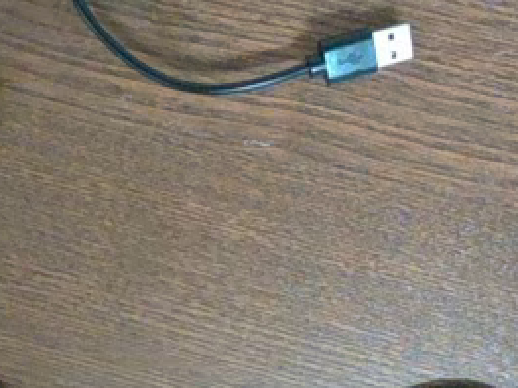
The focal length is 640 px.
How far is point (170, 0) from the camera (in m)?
0.219
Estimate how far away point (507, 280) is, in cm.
21.2
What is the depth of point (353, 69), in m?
0.208
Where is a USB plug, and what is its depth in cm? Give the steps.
Position in the image: (367, 50)
Edge pixels: (312, 66), (409, 40)
Apparent span = √((409 − 312)² + (66 − 40)²) = 100 px
Physical span ≈ 3.2 cm
Distance = focal length × physical span ÷ apparent span = 640 × 3.2 ÷ 100 = 20.5 cm
